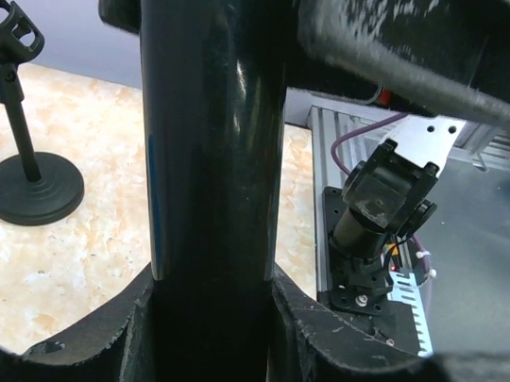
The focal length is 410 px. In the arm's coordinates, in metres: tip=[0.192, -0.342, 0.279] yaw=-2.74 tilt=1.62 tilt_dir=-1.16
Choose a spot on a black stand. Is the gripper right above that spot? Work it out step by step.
Black stand: at (33, 181)
Going straight down, the gripper lands at: (214, 271)
Offset right in the picture ≈ -0.184 m
Offset up in the picture ≈ 0.273 m
Picture right, in the arm's axes = (cos(yaw), sin(yaw)) = (cos(-2.74), sin(-2.74)) = (-0.920, -0.391)
Picture up, in the arm's axes = (-sin(yaw), cos(yaw)) = (0.391, -0.920)
Move = offset right × picture right + offset up × picture up = -0.184 × (-0.920, -0.391) + 0.273 × (0.391, -0.920) = (0.276, -0.179) m
Goal = tip + move = (0.192, -0.342) + (0.276, -0.179) = (0.468, -0.521) m
Length of the move = √(0.276² + (-0.179)²) = 0.329 m
Lined up (within 0.02 m)? 0.329 ≥ 0.02, so no
